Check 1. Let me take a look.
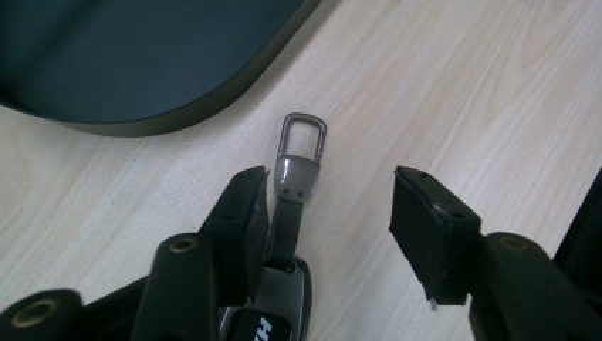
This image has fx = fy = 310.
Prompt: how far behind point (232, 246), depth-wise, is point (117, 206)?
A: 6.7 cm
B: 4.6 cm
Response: A

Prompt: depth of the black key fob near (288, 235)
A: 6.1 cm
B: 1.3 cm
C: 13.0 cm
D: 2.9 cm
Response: C

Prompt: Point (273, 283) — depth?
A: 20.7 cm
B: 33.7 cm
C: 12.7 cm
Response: C

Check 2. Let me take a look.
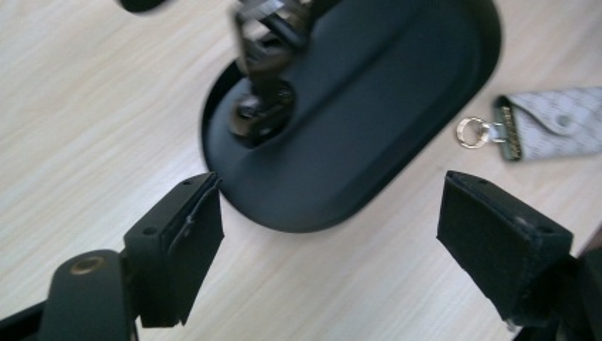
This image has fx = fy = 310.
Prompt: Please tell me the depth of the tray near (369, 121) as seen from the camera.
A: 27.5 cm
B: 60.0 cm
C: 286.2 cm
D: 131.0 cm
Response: A

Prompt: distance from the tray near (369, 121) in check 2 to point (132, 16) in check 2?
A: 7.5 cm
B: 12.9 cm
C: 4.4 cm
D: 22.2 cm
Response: D

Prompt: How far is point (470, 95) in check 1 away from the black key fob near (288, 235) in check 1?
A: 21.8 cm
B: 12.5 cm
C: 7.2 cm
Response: B

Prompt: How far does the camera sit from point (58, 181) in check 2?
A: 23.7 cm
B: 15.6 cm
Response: A

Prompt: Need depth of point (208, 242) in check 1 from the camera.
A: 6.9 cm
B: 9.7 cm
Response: A

